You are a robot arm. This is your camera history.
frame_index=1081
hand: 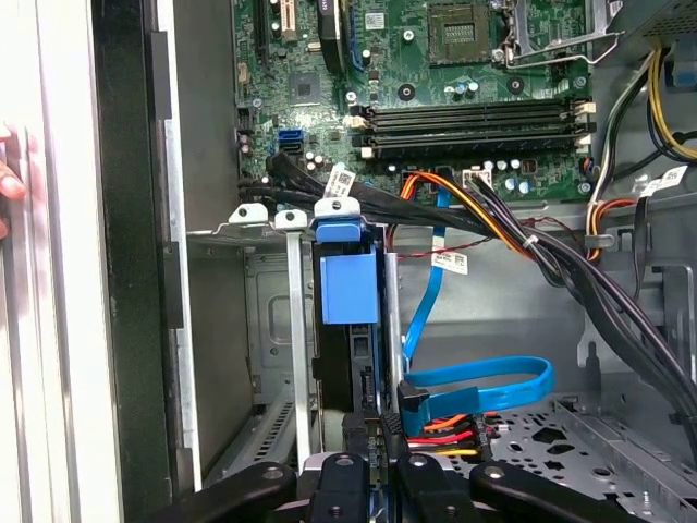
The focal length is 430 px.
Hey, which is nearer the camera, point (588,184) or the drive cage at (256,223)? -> the drive cage at (256,223)
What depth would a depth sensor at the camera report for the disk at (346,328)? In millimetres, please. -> 170 mm
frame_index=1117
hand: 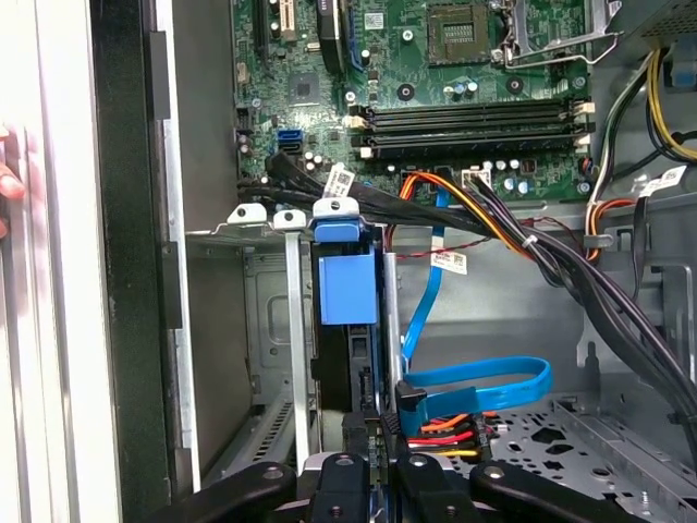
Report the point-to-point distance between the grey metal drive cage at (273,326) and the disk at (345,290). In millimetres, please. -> 169 mm
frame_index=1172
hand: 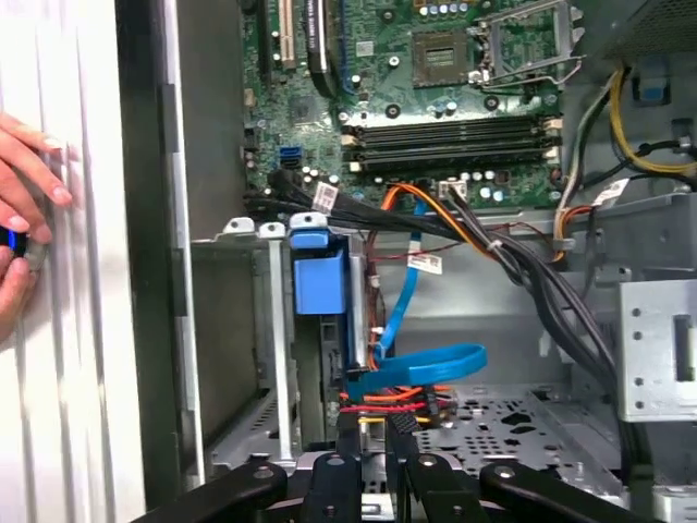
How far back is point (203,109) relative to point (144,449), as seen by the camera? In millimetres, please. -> 65 mm
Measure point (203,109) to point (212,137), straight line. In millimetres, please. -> 20 mm
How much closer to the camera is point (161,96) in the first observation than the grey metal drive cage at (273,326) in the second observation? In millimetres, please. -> 165 mm
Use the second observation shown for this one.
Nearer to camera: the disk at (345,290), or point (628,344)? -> the disk at (345,290)
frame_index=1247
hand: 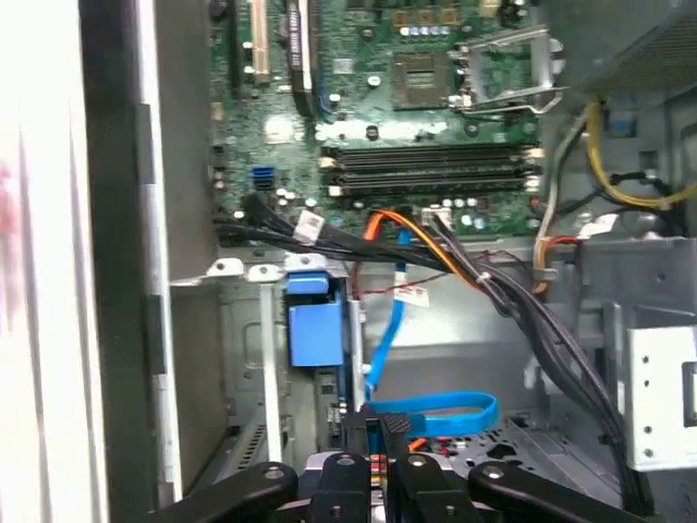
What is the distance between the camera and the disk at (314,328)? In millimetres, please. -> 185 mm
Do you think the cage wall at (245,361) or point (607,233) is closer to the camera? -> point (607,233)
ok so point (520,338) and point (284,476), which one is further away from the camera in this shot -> point (520,338)
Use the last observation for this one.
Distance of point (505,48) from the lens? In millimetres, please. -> 325 mm
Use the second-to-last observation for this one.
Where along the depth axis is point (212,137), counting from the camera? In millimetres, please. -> 279 mm
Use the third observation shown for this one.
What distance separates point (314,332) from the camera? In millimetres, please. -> 211 mm
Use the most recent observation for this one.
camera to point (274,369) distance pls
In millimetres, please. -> 187 mm
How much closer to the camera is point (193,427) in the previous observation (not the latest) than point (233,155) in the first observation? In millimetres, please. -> 87 mm
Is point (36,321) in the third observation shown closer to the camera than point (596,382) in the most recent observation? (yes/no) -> no
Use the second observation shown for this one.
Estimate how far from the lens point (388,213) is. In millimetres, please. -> 242 mm
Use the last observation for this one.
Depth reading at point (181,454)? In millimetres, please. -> 179 mm
